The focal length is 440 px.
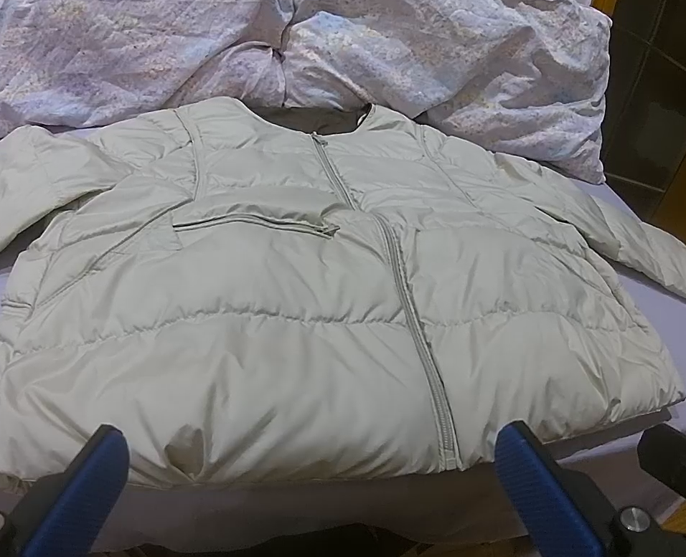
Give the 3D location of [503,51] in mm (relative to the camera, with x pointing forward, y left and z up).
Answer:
(595, -254, 356)

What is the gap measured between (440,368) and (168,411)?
0.160 metres

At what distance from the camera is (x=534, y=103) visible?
0.656 meters

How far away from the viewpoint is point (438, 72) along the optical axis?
0.607 meters

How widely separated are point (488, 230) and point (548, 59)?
0.435 meters

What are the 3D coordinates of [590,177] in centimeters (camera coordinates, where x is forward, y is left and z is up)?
(71.4, -46.0, 19.2)

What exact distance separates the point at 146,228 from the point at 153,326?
103 millimetres

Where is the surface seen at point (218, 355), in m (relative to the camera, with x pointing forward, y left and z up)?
(0.221, 0.065, -0.040)

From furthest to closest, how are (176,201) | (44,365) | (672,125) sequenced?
(672,125)
(176,201)
(44,365)

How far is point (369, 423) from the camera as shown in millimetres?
219

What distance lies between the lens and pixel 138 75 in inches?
20.83

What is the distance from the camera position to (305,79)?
1.949 ft

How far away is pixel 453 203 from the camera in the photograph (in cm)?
45.1

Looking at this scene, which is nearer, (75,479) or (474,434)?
(75,479)

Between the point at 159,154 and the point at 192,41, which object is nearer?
the point at 159,154

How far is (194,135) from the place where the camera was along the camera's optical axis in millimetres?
496

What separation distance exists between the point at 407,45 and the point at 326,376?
1.810 ft

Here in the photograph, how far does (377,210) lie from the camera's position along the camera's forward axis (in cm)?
41.1

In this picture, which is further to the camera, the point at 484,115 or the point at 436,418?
the point at 484,115

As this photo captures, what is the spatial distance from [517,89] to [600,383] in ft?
1.741

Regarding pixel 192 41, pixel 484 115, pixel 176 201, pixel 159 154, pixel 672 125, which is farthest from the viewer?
pixel 672 125

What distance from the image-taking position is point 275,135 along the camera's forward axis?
0.542 m

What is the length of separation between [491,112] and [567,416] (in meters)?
0.530
